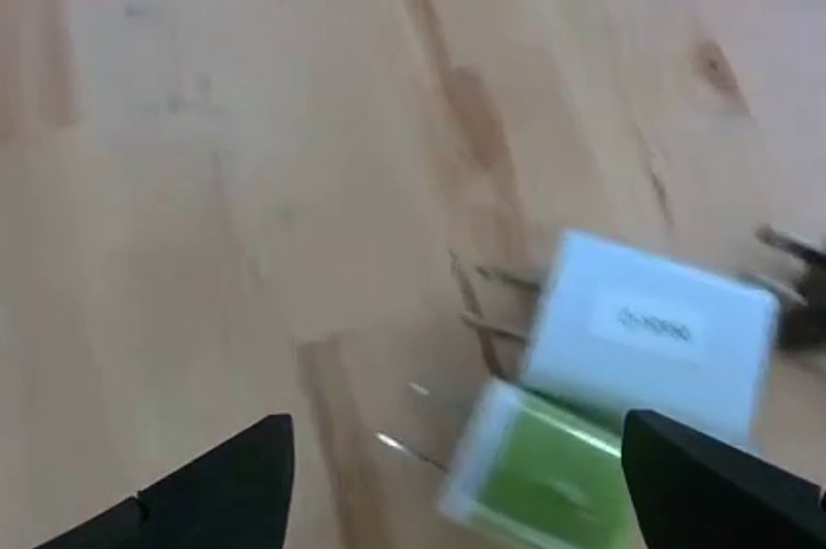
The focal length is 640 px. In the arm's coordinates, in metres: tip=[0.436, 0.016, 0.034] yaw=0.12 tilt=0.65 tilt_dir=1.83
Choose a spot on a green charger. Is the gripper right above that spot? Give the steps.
Green charger: pixel (546, 477)
Going straight down, the gripper lands at: (477, 453)
Gap right in the picture: about 0.013 m
Gap up in the picture: about -0.005 m
Picture right, in the arm's axes = (cos(yaw), sin(yaw)) = (cos(0.12), sin(0.12)) = (0.993, 0.120)
Picture up, in the arm's axes = (-sin(yaw), cos(yaw)) = (-0.120, 0.993)
Move = gap right * picture right + gap up * picture up = 0.013 * (0.993, 0.120) + (-0.005) * (-0.120, 0.993) = (0.014, -0.003) m
Target = tip + move = (0.436, 0.016) + (0.014, -0.003) = (0.450, 0.013) m
Length of the move = sqrt(0.014^2 + (-0.003)^2) = 0.014 m
Lined up (within 0.02 m)? 0.014 < 0.02, so yes
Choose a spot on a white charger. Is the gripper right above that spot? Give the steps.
White charger: pixel (651, 343)
Going straight down, the gripper lands at: (477, 453)
Gap right in the picture: about 0.035 m
Gap up in the picture: about 0.023 m
Picture right, in the arm's axes = (cos(yaw), sin(yaw)) = (cos(0.12), sin(0.12)) = (0.993, 0.120)
Picture up, in the arm's axes = (-sin(yaw), cos(yaw)) = (-0.120, 0.993)
Move = gap right * picture right + gap up * picture up = 0.035 * (0.993, 0.120) + 0.023 * (-0.120, 0.993) = (0.032, 0.027) m
Target = tip + move = (0.436, 0.016) + (0.032, 0.027) = (0.468, 0.043) m
Length of the move = sqrt(0.032^2 + 0.027^2) = 0.042 m
Lined up (within 0.02 m)? 0.042 >= 0.02, so no
